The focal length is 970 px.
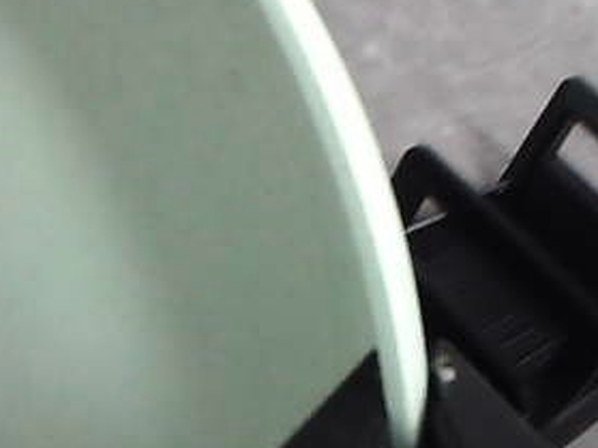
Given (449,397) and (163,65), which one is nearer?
(449,397)

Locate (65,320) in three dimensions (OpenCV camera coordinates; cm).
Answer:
(-4.3, 1.8, 18.8)

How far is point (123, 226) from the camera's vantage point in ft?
0.576

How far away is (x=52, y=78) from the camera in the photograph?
0.574 ft

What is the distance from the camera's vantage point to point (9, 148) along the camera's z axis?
186 millimetres

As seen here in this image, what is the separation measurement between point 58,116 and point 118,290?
0.033m

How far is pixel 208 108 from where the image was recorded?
151 mm

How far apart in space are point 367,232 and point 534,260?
24.2 centimetres

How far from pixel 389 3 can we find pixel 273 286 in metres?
0.446

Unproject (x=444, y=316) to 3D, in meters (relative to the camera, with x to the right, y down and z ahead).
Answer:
(0.047, 0.030, 0.312)

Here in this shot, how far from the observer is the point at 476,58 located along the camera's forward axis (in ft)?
1.830

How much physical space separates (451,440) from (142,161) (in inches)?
3.33

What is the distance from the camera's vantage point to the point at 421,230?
0.364 metres

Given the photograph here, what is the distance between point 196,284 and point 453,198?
0.665 feet

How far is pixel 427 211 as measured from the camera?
36.9cm

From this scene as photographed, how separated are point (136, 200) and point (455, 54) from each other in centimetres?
41.2

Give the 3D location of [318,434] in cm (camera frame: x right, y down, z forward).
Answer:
(0.2, 2.2, 10.4)

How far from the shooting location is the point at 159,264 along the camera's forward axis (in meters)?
0.172

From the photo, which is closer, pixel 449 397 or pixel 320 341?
pixel 449 397

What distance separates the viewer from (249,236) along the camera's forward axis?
15.3cm
